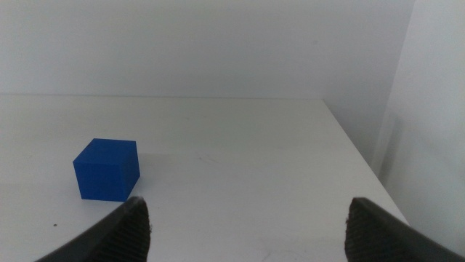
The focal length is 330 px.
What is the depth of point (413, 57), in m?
0.582
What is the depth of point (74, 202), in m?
0.365
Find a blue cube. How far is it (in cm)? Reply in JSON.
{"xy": [105, 163], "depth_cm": 34.9}
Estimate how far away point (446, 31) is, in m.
0.503
